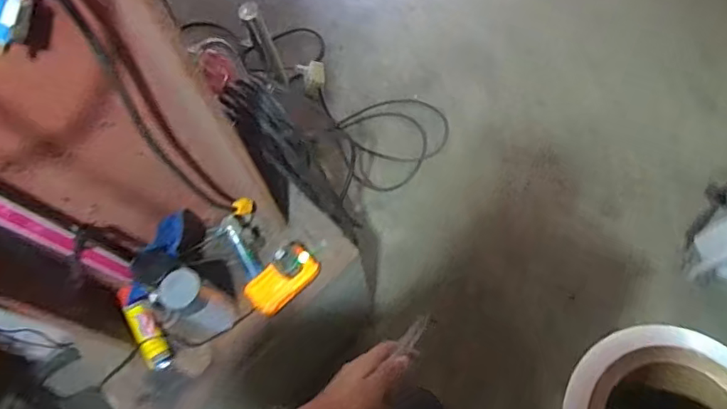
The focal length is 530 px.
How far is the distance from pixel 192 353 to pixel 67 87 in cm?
55.8

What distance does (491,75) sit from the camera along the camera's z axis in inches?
72.96

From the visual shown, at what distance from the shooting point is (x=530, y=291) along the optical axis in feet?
4.96

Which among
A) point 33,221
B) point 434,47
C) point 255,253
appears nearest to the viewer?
point 33,221

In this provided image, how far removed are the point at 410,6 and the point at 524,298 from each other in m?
1.22

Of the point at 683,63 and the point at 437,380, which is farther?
the point at 683,63

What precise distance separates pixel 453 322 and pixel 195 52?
0.99 metres

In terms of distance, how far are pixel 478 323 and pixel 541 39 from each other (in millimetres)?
1131

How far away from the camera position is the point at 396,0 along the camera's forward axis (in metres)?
2.04

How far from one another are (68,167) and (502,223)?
120.2cm

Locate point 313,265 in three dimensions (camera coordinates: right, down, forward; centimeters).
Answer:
(-9.3, 11.6, 106.3)

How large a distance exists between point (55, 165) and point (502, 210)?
48.70 inches

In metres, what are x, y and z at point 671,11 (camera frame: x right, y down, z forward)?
(1.288, -0.802, 2.001)

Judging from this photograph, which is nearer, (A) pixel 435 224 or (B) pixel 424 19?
(A) pixel 435 224

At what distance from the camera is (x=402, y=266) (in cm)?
160.2

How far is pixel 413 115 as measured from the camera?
179.8 centimetres

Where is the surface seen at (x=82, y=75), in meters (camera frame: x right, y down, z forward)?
(-0.347, -0.164, 0.686)

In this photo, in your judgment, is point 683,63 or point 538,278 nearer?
point 538,278

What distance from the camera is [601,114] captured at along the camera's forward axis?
5.844 ft

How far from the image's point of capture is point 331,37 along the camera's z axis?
1918mm

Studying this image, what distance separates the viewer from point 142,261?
0.93m

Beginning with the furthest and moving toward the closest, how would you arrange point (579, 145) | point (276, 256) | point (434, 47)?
1. point (434, 47)
2. point (579, 145)
3. point (276, 256)

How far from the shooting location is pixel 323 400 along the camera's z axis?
0.59 m
